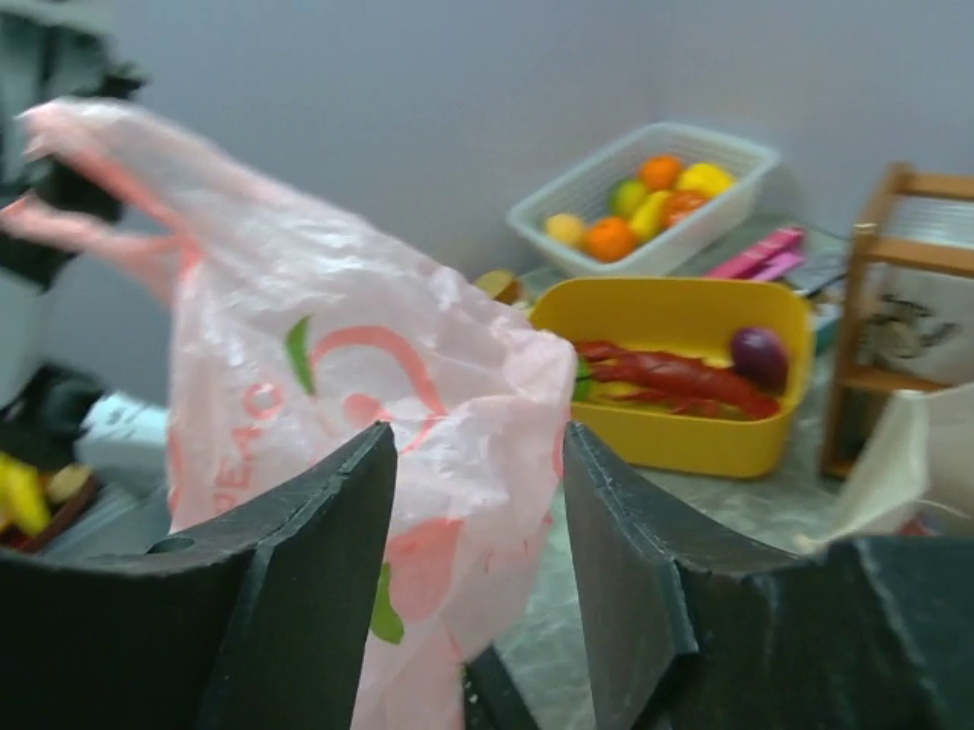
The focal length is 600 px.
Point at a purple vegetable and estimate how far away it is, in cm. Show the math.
Position in the image: (758, 356)
Opposite edges: (759, 327), (759, 385)
Apparent span = 385 − 327 = 58 px
Real span ≈ 6.6 cm
Depth = focal length × real span / apparent span = 600 × 6.6 / 58 = 68.3 cm
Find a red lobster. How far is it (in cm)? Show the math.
Position in the image: (681, 380)
Opposite edges: (591, 366), (777, 404)
Apparent span = √((777 − 591)² + (404 − 366)²) = 190 px
Real span ≈ 21.1 cm
Depth = focal length × real span / apparent span = 600 × 21.1 / 190 = 66.6 cm
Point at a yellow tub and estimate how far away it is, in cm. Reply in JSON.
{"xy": [674, 315], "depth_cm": 74.3}
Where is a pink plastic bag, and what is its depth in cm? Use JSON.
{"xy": [320, 327], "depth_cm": 25.3}
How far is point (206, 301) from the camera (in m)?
0.255
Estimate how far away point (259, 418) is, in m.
0.240
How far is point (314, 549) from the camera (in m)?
0.086
